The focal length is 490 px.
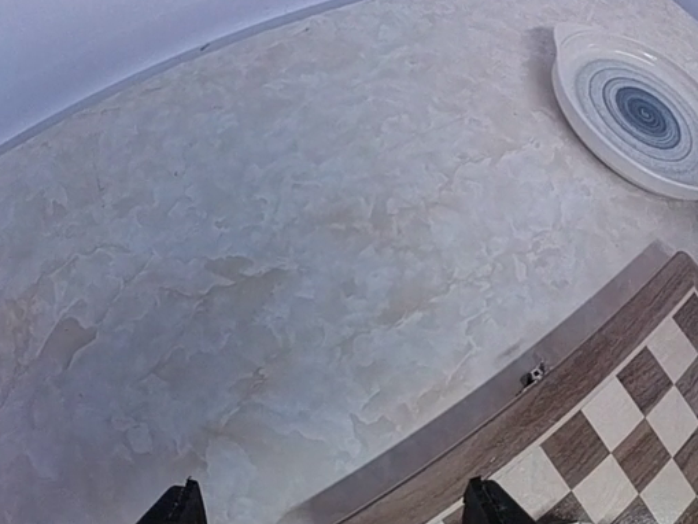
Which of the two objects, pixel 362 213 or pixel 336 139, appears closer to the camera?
pixel 362 213

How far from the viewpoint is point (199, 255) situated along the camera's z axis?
28.8 centimetres

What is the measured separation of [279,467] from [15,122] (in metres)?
0.370

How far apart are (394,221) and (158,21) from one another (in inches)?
10.79

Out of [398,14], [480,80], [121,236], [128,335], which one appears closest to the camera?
[128,335]

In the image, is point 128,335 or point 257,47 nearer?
point 128,335

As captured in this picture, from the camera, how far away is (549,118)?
35.5 cm

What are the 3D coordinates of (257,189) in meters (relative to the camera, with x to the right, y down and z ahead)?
(-0.060, -0.047, 0.311)

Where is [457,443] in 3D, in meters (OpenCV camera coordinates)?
(0.053, 0.087, 0.219)

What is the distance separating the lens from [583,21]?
1.423 feet

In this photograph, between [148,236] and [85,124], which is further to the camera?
[85,124]

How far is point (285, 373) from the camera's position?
10.06 inches

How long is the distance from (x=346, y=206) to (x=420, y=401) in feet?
0.424

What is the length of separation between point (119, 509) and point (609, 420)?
0.264m

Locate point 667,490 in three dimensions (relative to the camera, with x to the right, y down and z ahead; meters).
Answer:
(0.174, 0.122, 0.203)

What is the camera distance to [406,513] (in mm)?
201

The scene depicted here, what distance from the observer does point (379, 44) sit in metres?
0.387

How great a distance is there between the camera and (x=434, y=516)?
20.1 centimetres

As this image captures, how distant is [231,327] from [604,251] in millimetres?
246

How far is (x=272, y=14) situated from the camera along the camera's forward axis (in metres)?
0.425

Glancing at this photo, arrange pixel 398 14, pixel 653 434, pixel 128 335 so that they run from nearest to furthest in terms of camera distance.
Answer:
1. pixel 653 434
2. pixel 128 335
3. pixel 398 14

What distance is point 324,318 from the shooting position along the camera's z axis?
0.272 m

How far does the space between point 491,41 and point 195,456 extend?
1.328 feet
